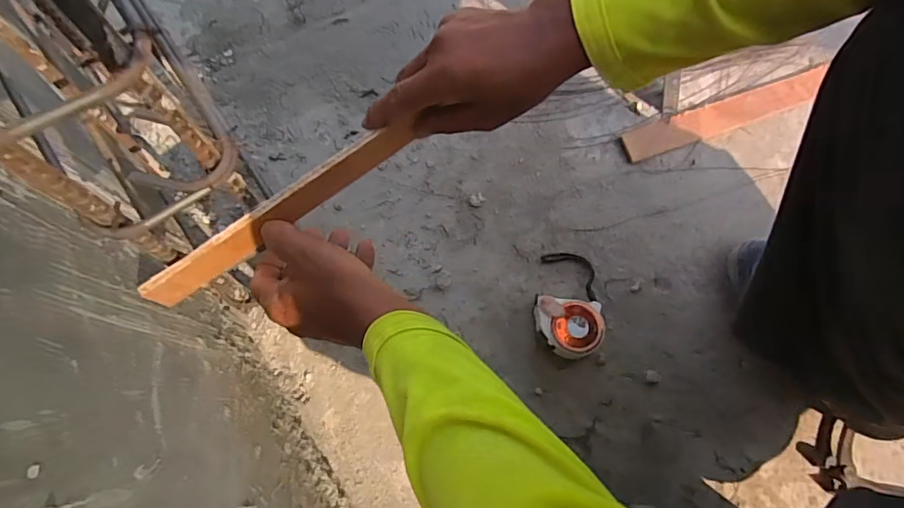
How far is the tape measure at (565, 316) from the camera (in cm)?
59.3
